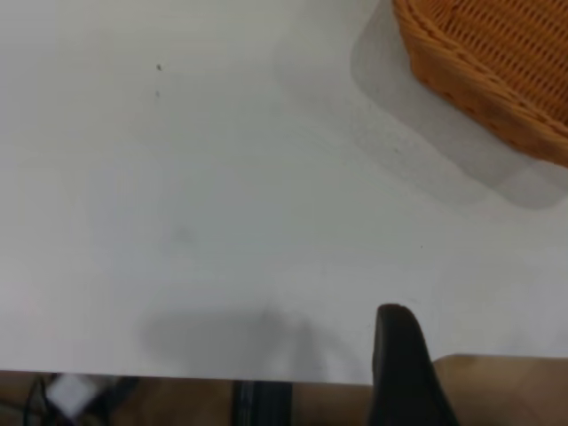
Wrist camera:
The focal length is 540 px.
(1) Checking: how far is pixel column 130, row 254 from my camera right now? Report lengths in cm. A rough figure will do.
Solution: The depth is 39 centimeters.
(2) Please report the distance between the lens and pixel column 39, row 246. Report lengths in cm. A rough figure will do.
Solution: 39 centimeters or so.
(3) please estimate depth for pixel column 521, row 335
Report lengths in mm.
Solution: Around 398 millimeters.
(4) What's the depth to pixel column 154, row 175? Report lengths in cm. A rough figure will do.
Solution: It's roughly 41 centimeters from the lens.
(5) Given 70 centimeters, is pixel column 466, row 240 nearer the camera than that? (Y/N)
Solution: Y
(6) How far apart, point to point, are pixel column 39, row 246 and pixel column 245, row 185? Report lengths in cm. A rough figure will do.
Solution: Around 15 centimeters.
